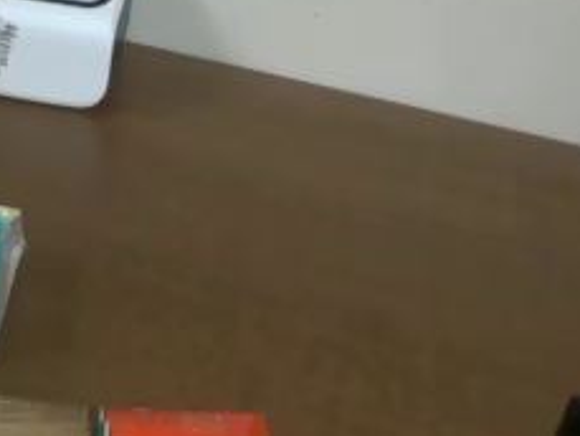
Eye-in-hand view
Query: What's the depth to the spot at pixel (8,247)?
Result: around 0.357 meters
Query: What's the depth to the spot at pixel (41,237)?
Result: around 0.413 meters
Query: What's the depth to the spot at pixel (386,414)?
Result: around 0.363 meters
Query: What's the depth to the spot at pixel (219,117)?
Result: around 0.563 meters
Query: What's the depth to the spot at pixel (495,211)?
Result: around 0.528 meters
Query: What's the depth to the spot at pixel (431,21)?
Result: around 0.607 meters
